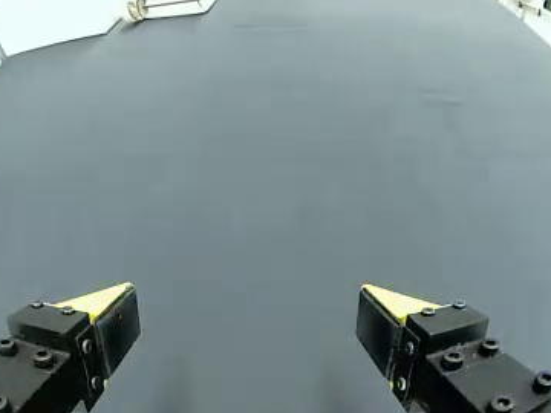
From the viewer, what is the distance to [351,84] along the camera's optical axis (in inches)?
14.65

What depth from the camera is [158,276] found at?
23.6cm

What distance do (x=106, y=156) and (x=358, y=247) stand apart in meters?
0.27

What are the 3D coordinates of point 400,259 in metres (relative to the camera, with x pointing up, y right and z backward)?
(-0.043, 0.100, -0.244)

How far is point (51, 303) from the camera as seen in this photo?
215 millimetres

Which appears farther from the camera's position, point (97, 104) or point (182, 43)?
point (182, 43)

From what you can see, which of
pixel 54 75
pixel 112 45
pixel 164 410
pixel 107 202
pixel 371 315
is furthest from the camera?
pixel 112 45

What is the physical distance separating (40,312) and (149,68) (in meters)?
0.42

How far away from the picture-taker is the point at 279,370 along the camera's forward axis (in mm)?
198

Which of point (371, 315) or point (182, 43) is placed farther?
point (182, 43)

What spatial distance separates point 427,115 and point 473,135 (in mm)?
62

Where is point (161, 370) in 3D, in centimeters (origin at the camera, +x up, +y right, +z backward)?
(-11.6, -7.6, -19.5)

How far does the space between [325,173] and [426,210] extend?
99mm

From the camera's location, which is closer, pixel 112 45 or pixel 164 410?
pixel 164 410

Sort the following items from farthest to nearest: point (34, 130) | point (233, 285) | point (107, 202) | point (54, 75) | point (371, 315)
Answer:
point (54, 75) → point (34, 130) → point (107, 202) → point (233, 285) → point (371, 315)

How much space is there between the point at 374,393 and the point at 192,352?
12.8cm

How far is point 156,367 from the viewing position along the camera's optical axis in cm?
19.6

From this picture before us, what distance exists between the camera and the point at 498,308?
0.698ft

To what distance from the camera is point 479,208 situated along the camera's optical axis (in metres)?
0.27

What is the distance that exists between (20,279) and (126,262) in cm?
11.4

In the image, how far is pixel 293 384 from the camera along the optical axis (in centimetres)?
19.3

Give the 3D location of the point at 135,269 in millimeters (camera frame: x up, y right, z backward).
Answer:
(-52, -110, -238)

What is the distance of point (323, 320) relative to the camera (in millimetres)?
218
